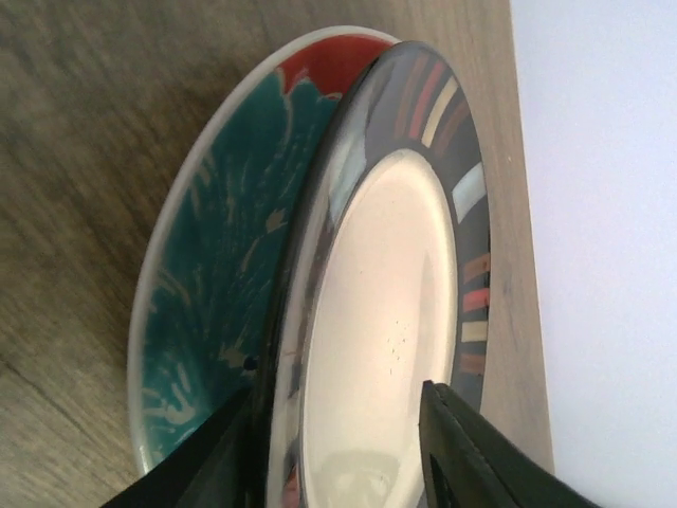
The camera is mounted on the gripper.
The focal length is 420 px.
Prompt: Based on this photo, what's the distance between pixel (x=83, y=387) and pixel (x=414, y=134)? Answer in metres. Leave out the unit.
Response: 0.136

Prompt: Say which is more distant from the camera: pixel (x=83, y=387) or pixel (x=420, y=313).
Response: pixel (x=420, y=313)

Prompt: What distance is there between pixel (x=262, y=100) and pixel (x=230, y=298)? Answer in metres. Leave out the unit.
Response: 0.060

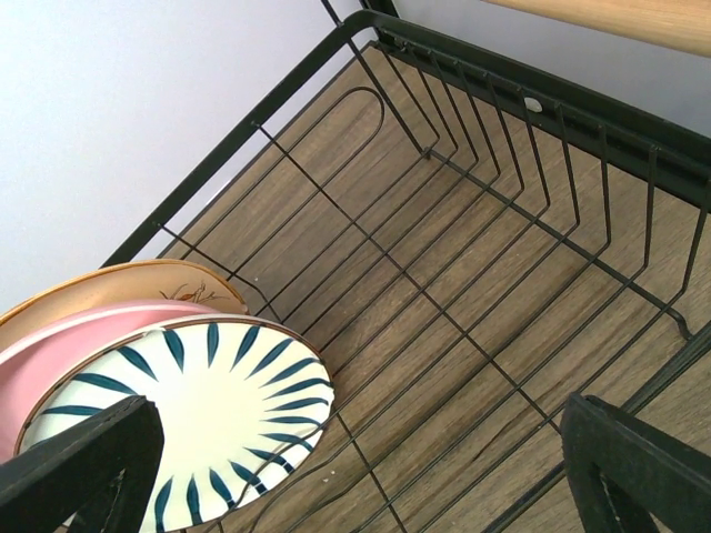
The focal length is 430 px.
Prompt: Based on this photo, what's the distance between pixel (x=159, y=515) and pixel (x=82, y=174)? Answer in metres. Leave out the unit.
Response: 0.400

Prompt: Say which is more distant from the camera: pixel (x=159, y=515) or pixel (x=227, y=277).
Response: pixel (x=227, y=277)

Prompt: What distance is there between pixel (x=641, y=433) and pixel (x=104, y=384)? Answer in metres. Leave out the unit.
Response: 0.278

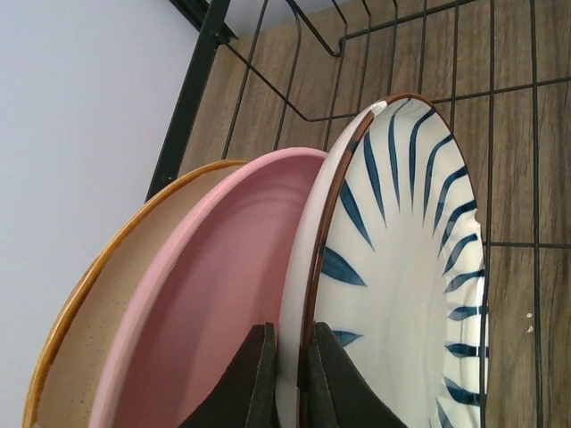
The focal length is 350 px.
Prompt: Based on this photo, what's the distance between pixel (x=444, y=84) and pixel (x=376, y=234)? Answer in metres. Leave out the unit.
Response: 0.227

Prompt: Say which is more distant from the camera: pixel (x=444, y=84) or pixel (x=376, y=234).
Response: pixel (x=444, y=84)

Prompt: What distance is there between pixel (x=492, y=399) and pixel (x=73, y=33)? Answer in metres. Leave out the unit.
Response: 0.519

